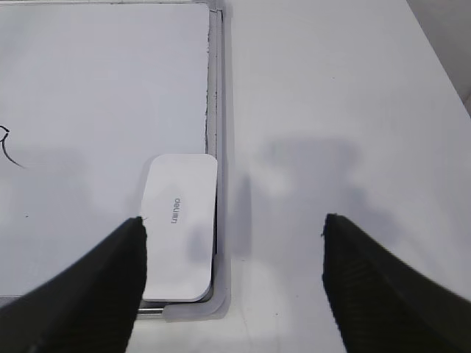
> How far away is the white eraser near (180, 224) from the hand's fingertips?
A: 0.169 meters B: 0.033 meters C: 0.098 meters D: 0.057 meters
A
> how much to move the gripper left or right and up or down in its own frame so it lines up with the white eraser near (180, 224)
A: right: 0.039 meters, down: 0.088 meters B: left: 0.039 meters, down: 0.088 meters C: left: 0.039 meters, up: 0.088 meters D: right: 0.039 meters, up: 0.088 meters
B
